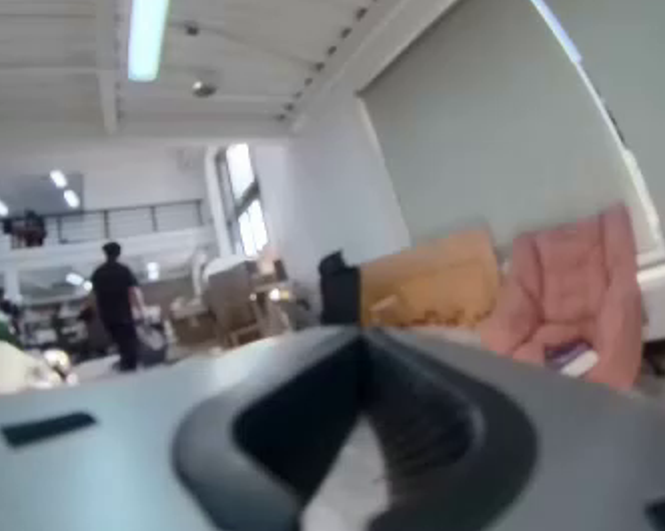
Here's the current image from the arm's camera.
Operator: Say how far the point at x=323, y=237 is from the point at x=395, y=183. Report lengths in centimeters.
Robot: 107.3 cm.
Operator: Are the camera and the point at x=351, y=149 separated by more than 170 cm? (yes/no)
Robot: Yes.
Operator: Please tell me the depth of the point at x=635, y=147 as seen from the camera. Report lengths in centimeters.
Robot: 100.2 cm.
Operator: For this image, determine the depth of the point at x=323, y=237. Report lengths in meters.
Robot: 3.213 m.
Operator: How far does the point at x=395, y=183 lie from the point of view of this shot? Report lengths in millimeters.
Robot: 2437 mm.
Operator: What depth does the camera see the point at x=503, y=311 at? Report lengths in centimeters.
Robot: 121.6 cm.
